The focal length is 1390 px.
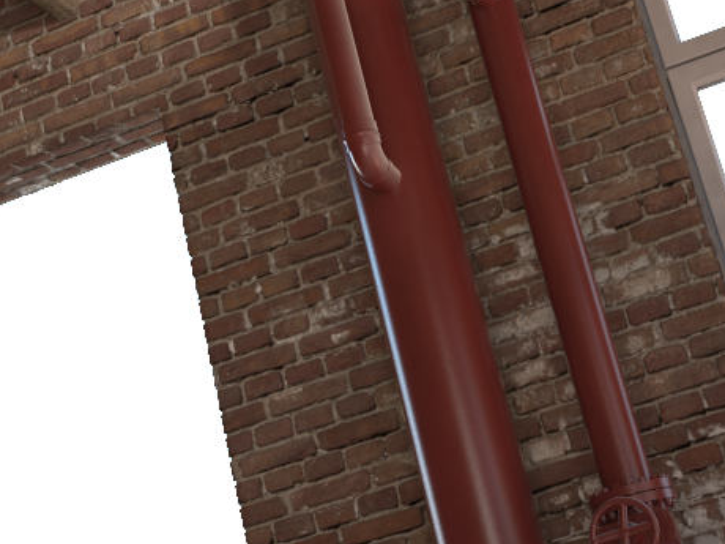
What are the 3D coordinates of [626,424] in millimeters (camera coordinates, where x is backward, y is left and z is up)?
(-3230, -624, -360)

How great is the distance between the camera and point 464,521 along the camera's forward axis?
3238mm

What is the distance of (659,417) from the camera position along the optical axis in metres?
3.43

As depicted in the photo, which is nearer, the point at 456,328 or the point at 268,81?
the point at 456,328

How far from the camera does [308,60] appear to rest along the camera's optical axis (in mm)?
4045

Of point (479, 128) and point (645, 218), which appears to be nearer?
point (645, 218)

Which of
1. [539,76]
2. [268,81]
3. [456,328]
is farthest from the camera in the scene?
[268,81]

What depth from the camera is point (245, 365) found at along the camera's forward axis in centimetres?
389

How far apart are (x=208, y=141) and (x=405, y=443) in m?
1.10

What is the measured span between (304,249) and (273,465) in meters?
0.60

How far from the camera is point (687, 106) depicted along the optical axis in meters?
3.67

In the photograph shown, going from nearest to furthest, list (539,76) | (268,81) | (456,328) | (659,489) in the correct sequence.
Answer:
(659,489) < (456,328) < (539,76) < (268,81)

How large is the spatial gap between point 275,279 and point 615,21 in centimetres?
117

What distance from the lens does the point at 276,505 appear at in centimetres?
376

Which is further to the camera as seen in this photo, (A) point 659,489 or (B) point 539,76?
(B) point 539,76

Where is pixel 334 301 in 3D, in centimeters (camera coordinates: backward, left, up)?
(-383, 7, -8)

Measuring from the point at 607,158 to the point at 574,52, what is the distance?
1.05 feet

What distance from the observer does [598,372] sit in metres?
3.27

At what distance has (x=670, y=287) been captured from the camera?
350cm

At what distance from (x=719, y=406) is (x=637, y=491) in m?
0.40

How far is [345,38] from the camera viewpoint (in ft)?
11.4

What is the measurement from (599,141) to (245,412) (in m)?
1.21

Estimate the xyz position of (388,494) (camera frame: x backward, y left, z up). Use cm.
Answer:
(-365, -7, -58)
